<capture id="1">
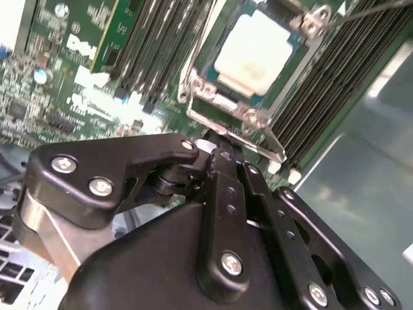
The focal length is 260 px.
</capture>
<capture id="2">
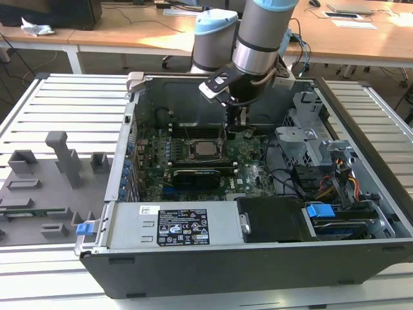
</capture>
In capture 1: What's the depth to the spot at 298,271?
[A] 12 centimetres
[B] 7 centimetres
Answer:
[B]
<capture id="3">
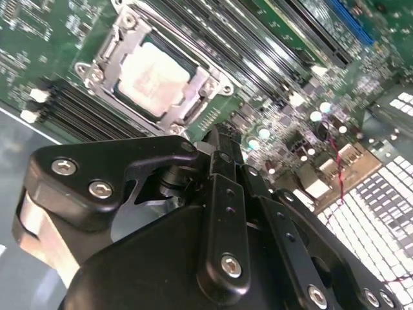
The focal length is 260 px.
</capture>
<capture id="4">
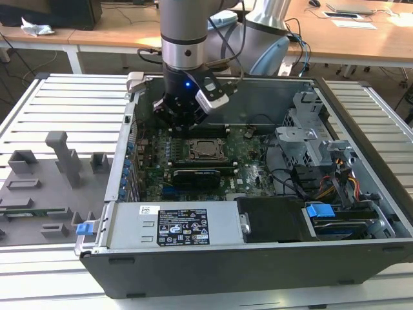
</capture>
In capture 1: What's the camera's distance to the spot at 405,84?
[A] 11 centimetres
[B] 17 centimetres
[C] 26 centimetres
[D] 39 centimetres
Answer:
[B]
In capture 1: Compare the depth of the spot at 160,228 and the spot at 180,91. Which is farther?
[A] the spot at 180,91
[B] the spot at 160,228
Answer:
[A]
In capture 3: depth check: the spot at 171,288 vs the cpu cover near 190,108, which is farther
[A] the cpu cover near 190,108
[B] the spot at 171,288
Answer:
[A]
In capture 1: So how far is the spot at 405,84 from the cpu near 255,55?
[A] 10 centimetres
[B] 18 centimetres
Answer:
[A]
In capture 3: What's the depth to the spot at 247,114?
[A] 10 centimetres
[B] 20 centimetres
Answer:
[B]
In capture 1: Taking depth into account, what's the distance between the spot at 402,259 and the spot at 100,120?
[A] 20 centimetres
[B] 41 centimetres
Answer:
[A]
